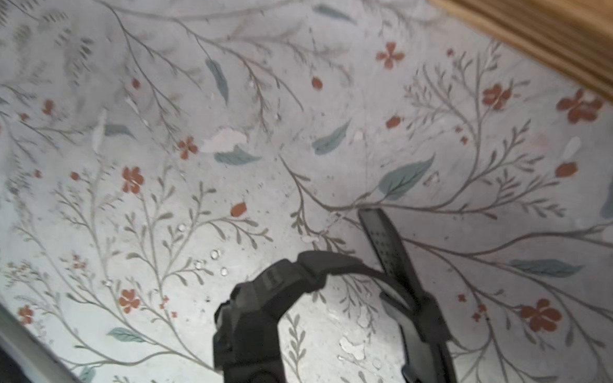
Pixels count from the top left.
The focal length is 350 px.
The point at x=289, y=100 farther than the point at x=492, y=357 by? The point at x=289, y=100 is farther by 4 centimeters.
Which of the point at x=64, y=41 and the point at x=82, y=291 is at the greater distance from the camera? I think the point at x=64, y=41.
